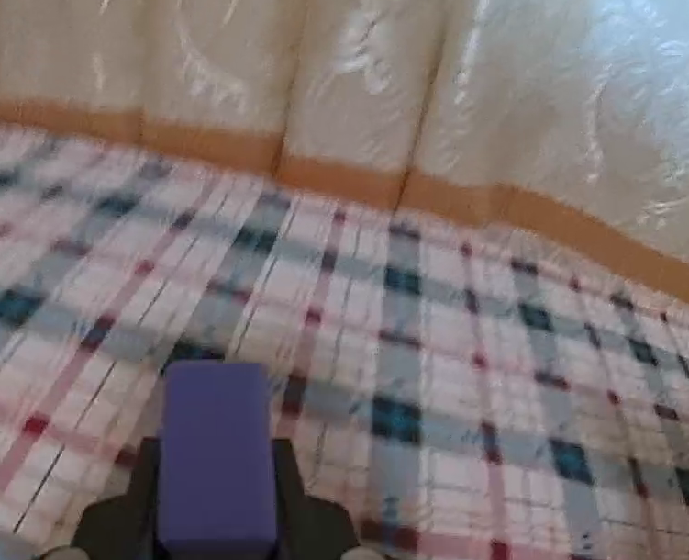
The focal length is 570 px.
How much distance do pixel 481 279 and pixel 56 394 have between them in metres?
0.249

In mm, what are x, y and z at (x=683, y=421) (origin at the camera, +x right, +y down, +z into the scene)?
(203, 75, 278)

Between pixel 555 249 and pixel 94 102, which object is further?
pixel 555 249

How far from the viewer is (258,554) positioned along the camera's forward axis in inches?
3.35

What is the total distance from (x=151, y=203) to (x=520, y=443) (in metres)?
0.238

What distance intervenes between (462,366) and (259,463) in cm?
18.4

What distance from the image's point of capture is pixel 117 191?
318mm

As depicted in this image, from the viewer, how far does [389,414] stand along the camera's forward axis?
221 mm

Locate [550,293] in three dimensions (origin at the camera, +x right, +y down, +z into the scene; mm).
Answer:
(136, 7, 349)

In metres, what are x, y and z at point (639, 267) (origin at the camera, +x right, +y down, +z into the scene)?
(0.231, -0.013, 0.391)

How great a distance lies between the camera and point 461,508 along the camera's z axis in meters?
0.189

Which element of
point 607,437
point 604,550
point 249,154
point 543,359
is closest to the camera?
point 604,550

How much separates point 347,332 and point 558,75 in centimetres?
23.2

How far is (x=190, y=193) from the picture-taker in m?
0.335

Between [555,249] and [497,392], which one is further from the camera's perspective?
[555,249]

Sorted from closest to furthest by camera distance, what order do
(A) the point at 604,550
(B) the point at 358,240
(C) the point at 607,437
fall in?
(A) the point at 604,550
(C) the point at 607,437
(B) the point at 358,240

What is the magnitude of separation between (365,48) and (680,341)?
29.5 cm

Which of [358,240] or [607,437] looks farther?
[358,240]

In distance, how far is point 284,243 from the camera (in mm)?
312

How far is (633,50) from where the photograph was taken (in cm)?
32.7

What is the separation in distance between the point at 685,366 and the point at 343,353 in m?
0.252

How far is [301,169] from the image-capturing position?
36.6cm

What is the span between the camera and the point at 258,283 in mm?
273
